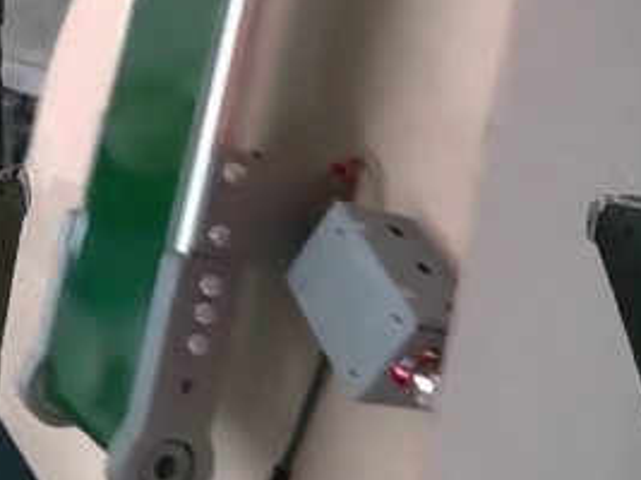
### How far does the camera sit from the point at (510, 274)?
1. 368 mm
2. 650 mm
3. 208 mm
3. 208 mm

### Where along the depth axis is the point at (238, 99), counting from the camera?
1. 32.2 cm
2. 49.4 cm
1. 32.2 cm

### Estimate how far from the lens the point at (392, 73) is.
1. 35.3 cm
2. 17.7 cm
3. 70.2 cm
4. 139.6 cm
1. 35.3 cm

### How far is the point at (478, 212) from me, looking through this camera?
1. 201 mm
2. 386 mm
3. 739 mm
1. 201 mm

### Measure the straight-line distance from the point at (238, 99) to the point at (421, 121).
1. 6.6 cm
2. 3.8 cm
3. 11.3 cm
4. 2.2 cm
1. 6.6 cm

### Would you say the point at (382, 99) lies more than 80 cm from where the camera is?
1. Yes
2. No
2. No

